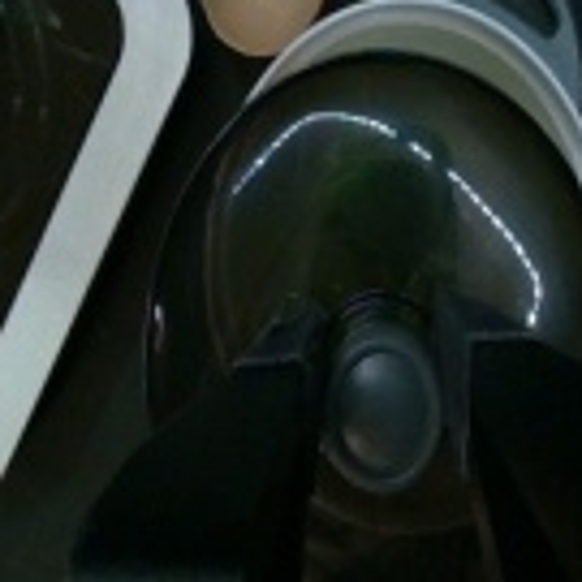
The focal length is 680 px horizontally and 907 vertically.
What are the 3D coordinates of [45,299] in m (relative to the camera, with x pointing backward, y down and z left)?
(-0.250, 0.002, 0.087)

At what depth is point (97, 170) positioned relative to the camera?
0.238 m

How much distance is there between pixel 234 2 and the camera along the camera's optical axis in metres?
0.228

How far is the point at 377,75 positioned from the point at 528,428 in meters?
0.074

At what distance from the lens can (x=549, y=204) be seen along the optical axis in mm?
142

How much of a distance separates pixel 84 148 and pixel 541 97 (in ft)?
0.499

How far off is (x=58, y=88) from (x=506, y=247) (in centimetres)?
16.7

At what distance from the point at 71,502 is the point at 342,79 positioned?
0.687 ft

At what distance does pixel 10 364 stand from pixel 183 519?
200 mm

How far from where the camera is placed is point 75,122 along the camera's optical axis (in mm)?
241

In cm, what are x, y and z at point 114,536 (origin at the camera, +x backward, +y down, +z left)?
(-7.6, 2.0, 1.9)

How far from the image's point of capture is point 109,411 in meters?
0.287

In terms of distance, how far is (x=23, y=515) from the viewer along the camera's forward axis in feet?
0.990

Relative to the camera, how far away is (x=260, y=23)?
22.8 centimetres

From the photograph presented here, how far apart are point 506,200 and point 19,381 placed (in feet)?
0.619

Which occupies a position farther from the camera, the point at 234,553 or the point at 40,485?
the point at 40,485

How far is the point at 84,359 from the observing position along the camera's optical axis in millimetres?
286

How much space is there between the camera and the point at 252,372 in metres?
0.110

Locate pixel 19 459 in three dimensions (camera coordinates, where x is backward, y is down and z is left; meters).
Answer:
(-0.299, 0.053, 0.114)

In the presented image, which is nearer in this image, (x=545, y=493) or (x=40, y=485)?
(x=545, y=493)
